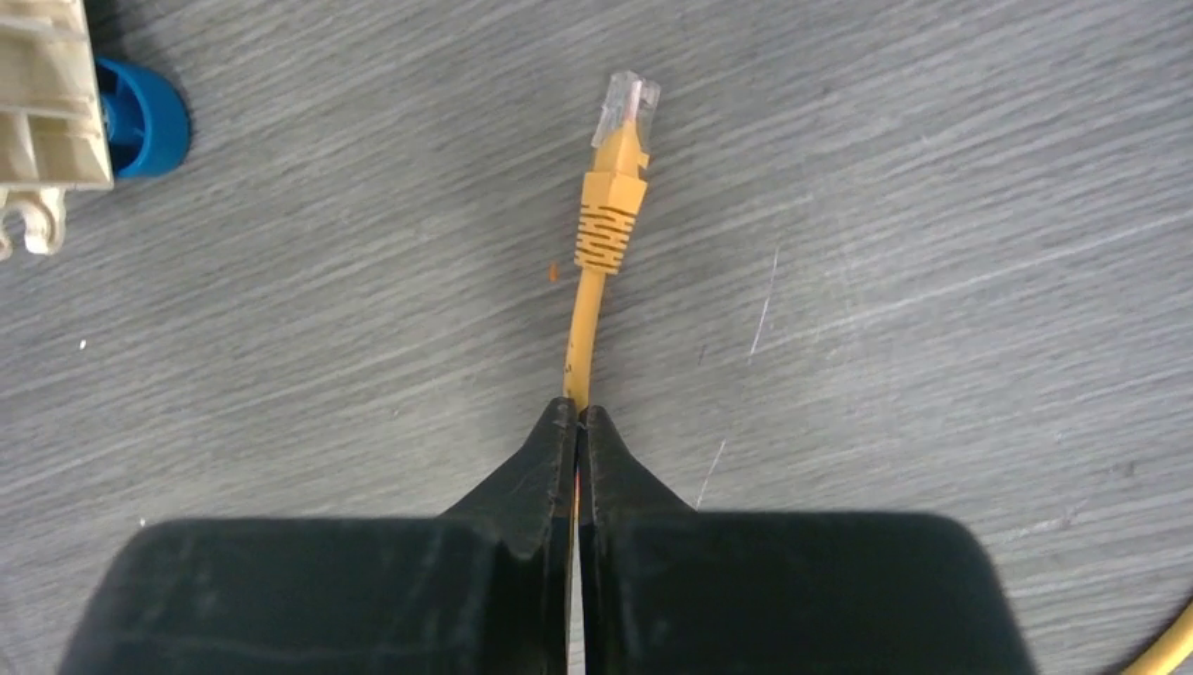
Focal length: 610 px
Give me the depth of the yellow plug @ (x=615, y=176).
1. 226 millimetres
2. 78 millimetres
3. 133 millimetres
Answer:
3. 133 millimetres
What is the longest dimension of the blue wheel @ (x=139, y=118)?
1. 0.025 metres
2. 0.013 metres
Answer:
1. 0.025 metres
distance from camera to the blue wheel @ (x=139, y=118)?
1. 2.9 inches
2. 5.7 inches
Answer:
2. 5.7 inches
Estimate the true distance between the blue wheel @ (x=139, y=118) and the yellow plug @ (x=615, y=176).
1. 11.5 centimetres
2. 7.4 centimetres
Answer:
1. 11.5 centimetres
